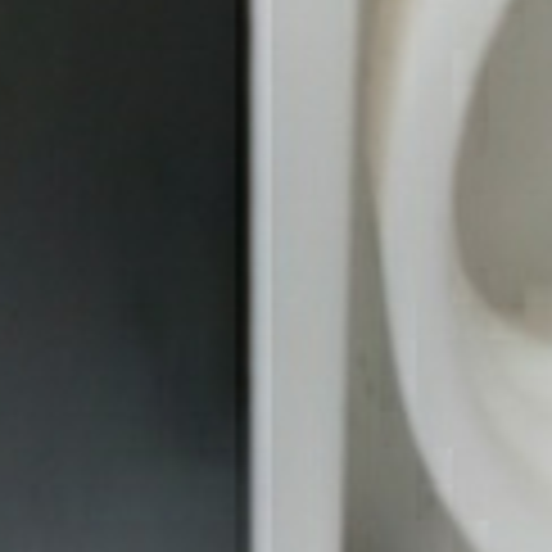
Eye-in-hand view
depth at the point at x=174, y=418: 3.9 inches
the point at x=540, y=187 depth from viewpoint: 2.8 inches
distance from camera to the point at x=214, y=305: 3.7 inches
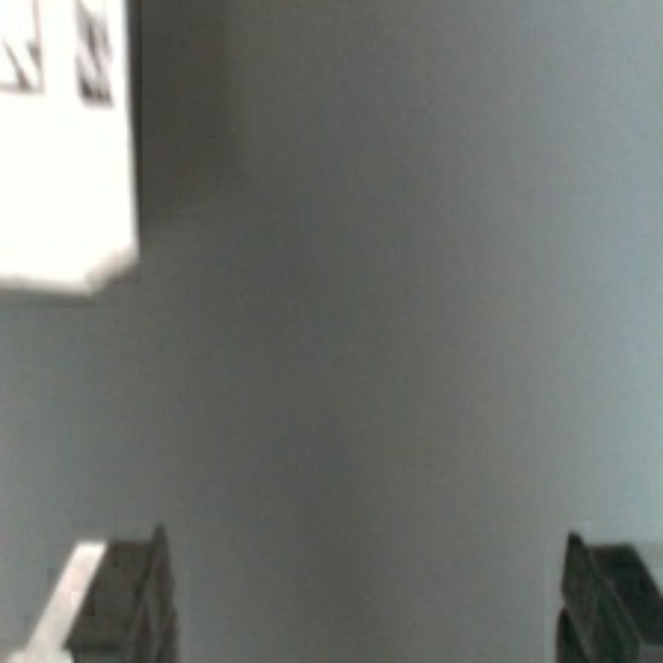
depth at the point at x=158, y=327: 5.8 inches
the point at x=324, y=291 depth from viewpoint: 5.7 inches
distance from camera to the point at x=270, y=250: 5.6 inches
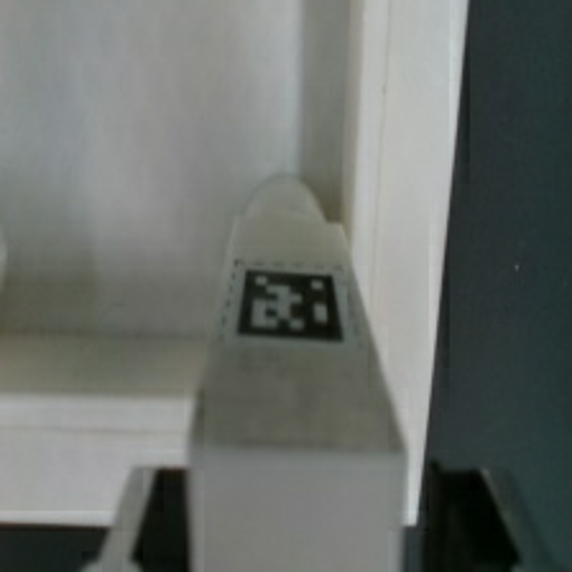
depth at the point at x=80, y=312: 5.9 inches
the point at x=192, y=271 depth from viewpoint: 5.8 inches
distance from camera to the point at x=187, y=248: 5.7 inches
